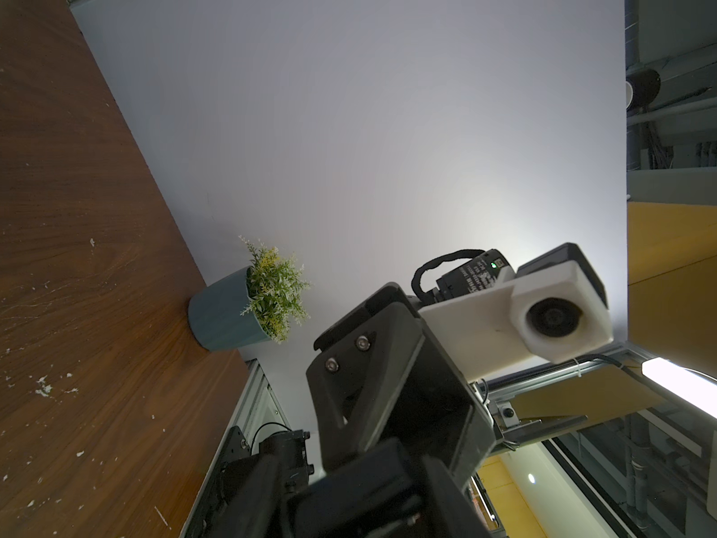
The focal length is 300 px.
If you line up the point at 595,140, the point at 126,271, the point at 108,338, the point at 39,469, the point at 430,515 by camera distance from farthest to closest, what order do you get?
1. the point at 595,140
2. the point at 126,271
3. the point at 108,338
4. the point at 39,469
5. the point at 430,515

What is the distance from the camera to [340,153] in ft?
1.981

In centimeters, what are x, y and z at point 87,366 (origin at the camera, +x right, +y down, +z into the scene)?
(-28.8, 9.6, 30.2)

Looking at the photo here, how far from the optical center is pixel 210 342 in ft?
1.662

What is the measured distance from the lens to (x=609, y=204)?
0.665 m

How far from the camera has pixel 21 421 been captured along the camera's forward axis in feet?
0.760

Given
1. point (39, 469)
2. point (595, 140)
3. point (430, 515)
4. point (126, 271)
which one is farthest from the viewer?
point (595, 140)

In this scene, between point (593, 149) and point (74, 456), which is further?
point (593, 149)

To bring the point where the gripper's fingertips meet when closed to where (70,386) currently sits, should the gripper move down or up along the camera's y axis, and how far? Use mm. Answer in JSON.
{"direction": "down", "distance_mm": 51}

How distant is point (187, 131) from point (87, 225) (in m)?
0.272

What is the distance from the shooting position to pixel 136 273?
1.384 ft

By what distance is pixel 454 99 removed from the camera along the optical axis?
59.6 centimetres

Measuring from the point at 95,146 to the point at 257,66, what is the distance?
28.9 cm

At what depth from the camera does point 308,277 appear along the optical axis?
658 mm

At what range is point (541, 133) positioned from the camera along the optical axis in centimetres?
62.0

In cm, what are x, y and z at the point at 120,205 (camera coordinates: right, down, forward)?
(-35.5, -8.7, 44.4)

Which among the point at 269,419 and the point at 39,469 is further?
the point at 269,419

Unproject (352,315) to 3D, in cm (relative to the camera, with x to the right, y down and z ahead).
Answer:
(-0.4, 2.8, 18.5)

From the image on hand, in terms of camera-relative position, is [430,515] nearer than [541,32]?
Yes

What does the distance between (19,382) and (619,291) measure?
100.5 cm

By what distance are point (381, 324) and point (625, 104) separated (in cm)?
74.6

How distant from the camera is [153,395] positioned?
374 mm

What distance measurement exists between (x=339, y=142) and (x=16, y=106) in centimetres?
43.7

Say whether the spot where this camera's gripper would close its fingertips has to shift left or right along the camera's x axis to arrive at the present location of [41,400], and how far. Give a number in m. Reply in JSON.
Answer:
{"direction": "left", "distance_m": 0.281}

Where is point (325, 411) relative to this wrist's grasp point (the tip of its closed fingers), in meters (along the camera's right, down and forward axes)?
(-0.012, 0.003, 0.041)

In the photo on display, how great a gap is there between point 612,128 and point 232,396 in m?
0.875

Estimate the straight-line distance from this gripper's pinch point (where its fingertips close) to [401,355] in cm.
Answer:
5.0
